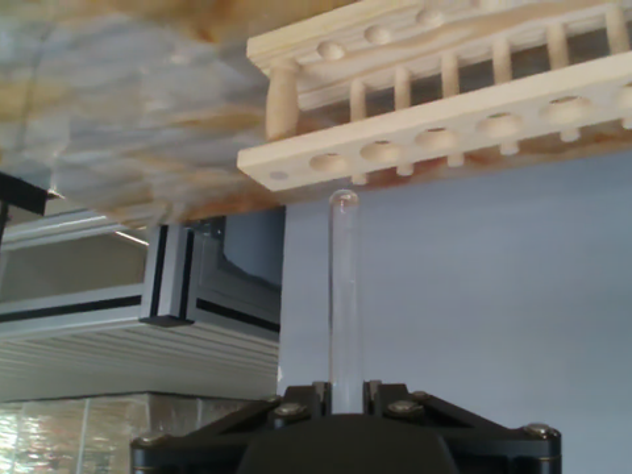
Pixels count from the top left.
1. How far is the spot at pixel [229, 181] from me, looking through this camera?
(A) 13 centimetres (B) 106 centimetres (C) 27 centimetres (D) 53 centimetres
(D) 53 centimetres
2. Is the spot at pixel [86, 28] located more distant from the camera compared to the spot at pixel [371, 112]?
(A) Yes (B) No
(B) No
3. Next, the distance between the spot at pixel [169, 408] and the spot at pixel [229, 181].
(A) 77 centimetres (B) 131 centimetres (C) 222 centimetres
(B) 131 centimetres
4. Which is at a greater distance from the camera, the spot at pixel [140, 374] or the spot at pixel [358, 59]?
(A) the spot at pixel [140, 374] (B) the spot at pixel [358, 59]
(A) the spot at pixel [140, 374]
